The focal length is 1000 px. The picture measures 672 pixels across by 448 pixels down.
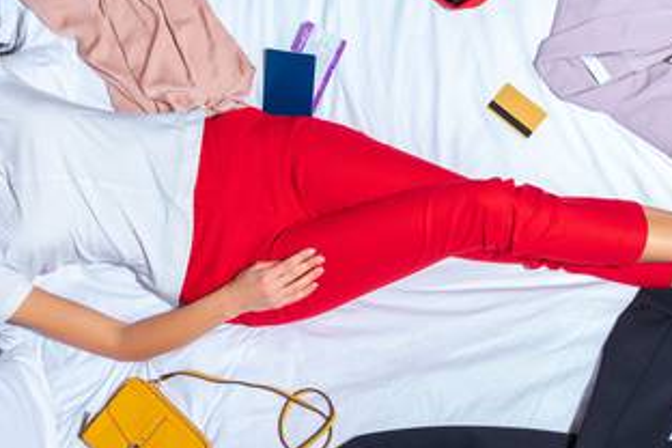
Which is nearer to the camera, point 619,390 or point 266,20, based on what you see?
point 619,390

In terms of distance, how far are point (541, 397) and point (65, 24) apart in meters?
1.29

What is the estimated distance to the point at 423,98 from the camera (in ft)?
6.99

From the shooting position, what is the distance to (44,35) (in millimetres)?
2181

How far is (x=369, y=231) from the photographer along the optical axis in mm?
1898

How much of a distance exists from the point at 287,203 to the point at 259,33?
0.41 m

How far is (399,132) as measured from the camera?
84.4 inches

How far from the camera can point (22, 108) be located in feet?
6.36

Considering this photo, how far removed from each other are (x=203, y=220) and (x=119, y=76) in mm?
401

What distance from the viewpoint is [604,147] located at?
205 cm

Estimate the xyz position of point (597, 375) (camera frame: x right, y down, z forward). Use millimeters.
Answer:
(493, 286, 1897)

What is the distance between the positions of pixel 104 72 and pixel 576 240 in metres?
1.08

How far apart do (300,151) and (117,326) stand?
51cm

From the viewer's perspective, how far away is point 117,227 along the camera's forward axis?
2.02 m

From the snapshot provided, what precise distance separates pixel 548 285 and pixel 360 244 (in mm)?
408

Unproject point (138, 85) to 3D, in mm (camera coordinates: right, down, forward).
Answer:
(-435, -306, 2182)

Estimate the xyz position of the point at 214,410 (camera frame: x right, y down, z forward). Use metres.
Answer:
(-0.25, 0.38, 2.07)

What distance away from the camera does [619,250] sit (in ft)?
6.01

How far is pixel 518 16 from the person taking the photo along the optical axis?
2122 millimetres
